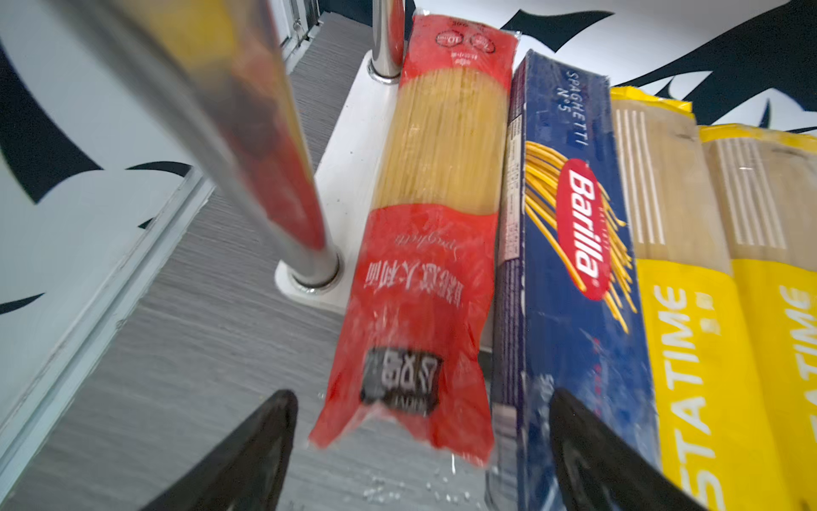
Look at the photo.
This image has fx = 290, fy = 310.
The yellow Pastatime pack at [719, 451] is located 6.0 inches from the end effector's fingertips.
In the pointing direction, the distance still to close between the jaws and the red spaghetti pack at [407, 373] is 0.6 inches.
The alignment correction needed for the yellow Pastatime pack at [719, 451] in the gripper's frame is 5.6 inches right and 2.1 inches down.
